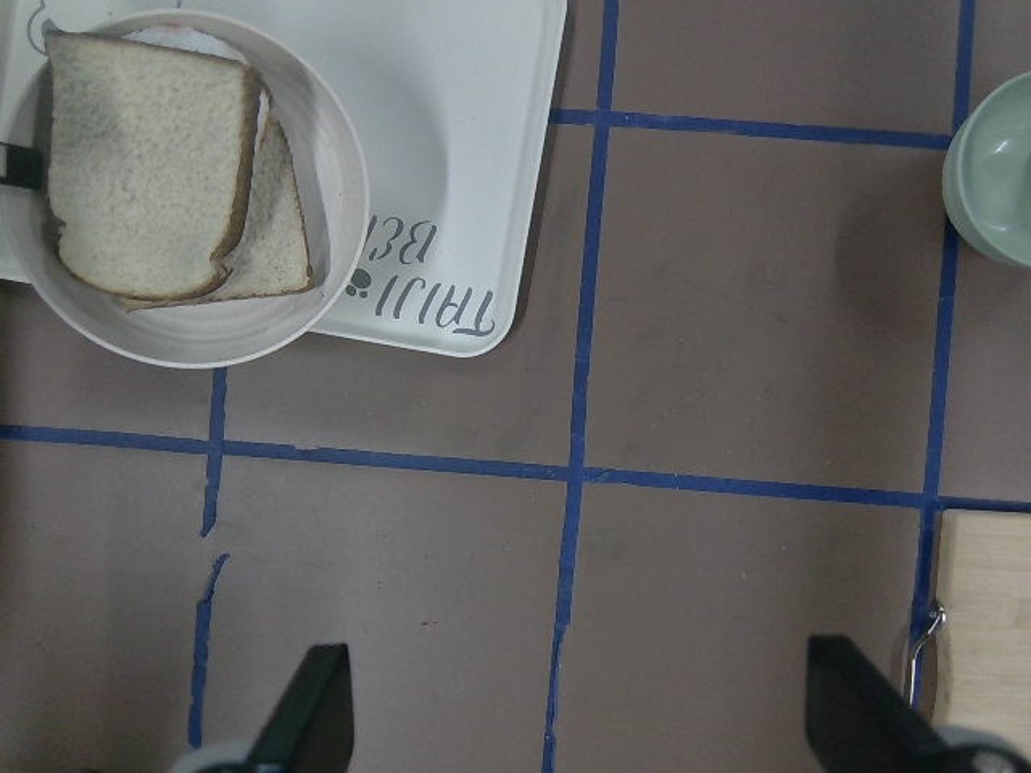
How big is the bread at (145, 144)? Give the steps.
Real span ≈ 13.6 cm
Opposite edges: (130, 297), (155, 47)
Span in pixels = √((155 − 130)² + (297 − 47)²) = 251 px
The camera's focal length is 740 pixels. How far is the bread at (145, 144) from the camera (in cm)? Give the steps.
Distance = focal length × real span / span in pixels = 740 × 13.6 / 251 = 40.1 cm
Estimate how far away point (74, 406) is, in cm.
50.9
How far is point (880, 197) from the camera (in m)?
0.50
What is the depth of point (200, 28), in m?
0.44
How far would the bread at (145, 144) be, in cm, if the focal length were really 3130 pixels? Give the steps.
Distance = focal length × real span / span in pixels = 3130 × 13.6 / 251 = 169.6 cm
